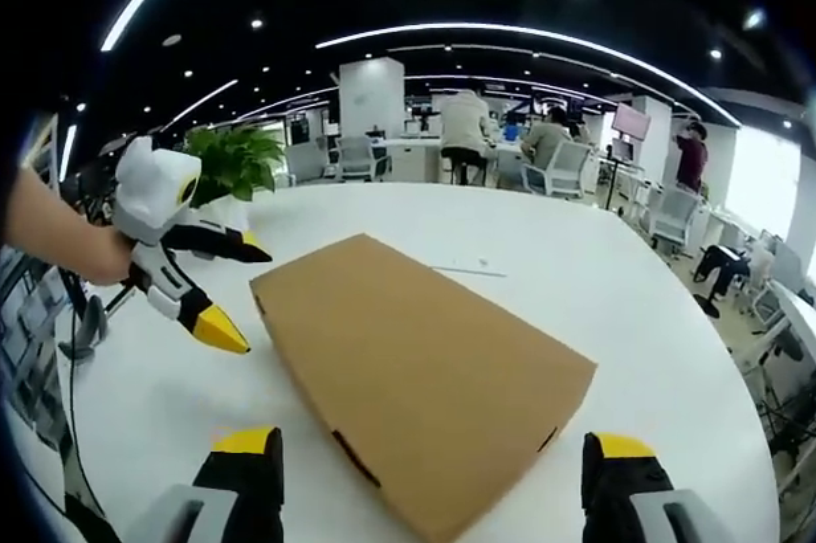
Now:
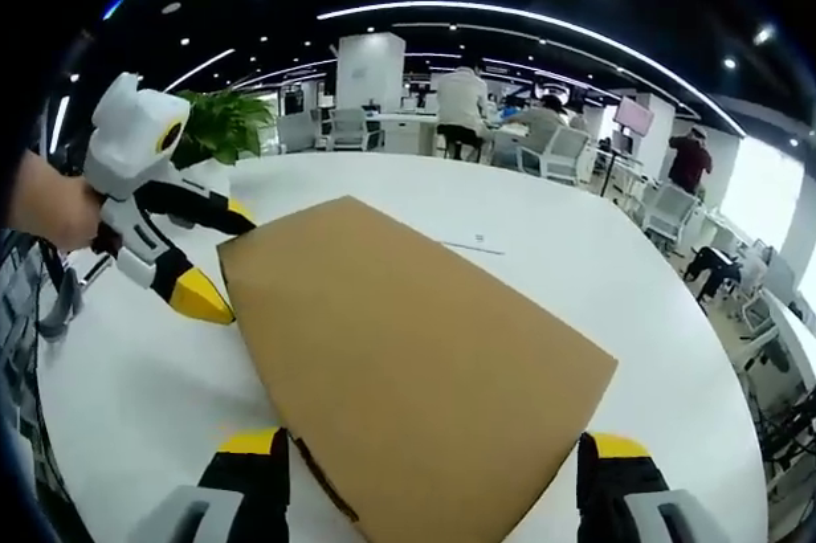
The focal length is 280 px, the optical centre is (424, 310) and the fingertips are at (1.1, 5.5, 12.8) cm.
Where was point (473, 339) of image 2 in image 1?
[467, 353]
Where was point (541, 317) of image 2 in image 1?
[528, 332]
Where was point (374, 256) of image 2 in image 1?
[388, 290]
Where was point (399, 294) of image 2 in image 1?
[408, 321]
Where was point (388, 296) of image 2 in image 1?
[400, 322]
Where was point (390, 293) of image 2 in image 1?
[401, 320]
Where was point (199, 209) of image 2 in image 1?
[218, 244]
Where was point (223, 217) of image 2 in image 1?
[239, 250]
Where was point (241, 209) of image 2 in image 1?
[256, 242]
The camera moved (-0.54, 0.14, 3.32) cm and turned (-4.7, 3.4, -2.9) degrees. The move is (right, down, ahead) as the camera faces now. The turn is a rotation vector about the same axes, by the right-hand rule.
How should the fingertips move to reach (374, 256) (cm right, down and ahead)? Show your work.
Match in image 1: (388, 290)
Lens distortion: small
Without the rotation = (388, 290) rotated by (4.7, -3.4, 2.9) degrees = (372, 264)
Parallax in y = 264 - 256 = 8 px, too small to triangulate
Estimated depth ≈ 18.3 cm
Right of the camera = (x - centre x) · depth / focal length = (374 - 424) · 18.3 / 280 = -3.3 cm
Down from the camera = (y - centre y) · depth / focal length = (256 - 310) · 18.3 / 280 = -3.5 cm
From the fingertips = (right, down, depth) - fingertips = (-3.3, -3.5, 18.3) - (1.1, 5.5, 12.8) = (-4.4, -9.0, 5.5) cm
Between the fingers? no
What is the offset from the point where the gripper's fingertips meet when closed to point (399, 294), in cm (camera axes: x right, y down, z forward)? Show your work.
Match in image 1: (408, 321)
Lens distortion: small
Without the rotation = (408, 321) rotated by (4.7, -3.4, 2.9) degrees = (391, 297)
Parallax in x = 391 - 399 = -8 px, too small to triangulate
Estimated depth ≈ 15.6 cm
Right of the camera = (x - centre x) · depth / focal length = (399 - 424) · 15.6 / 280 = -1.4 cm
Down from the camera = (y - centre y) · depth / focal length = (294 - 310) · 15.6 / 280 = -0.9 cm
From the fingertips = (right, down, depth) - fingertips = (-1.4, -0.9, 15.6) - (1.1, 5.5, 12.8) = (-2.5, -6.4, 2.8) cm
Between the fingers? no
